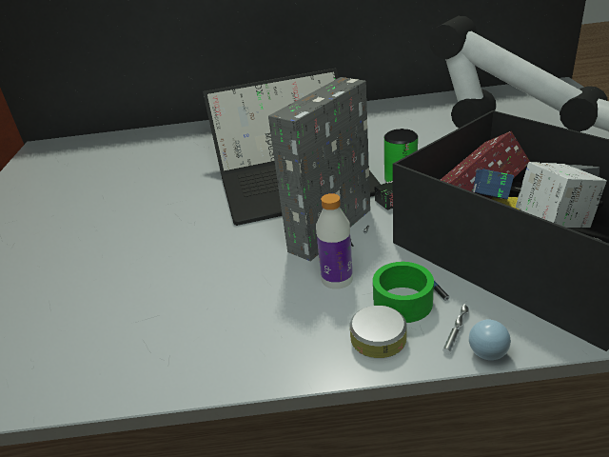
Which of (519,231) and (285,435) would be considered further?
(285,435)

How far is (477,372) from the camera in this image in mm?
753

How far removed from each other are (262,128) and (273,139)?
437mm

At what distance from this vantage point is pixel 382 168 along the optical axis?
4.211 ft

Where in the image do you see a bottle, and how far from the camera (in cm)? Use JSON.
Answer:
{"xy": [334, 244], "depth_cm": 88.0}

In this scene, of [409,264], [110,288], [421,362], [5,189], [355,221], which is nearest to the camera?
[421,362]

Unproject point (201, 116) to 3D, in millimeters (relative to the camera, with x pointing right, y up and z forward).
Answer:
(-318, 344, 1654)

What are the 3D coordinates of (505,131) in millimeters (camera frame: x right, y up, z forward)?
(404, 194, 1079)

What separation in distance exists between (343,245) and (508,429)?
112.2 cm

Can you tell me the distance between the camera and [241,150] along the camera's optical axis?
1318mm

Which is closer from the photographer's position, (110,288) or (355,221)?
(110,288)

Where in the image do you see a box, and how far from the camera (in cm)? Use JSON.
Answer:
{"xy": [560, 194], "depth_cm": 80.7}

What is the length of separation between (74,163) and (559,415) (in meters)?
1.64

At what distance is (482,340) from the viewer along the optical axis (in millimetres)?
742

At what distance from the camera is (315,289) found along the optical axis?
93.7cm

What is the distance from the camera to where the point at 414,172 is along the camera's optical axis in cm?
90.4

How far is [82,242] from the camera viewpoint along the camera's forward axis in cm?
114.1

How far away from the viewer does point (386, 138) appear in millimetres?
1166

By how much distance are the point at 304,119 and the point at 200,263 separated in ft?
1.17
